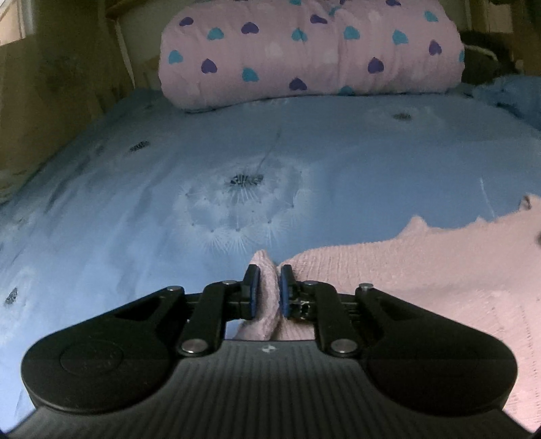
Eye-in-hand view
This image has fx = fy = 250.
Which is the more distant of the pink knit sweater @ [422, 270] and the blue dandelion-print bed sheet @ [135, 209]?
blue dandelion-print bed sheet

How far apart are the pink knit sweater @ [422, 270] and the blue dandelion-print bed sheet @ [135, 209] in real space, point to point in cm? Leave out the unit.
33.9

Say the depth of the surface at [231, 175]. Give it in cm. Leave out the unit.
33.7

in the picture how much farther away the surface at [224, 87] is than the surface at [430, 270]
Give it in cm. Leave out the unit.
46.1

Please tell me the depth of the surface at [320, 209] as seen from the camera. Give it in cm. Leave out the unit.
24.9

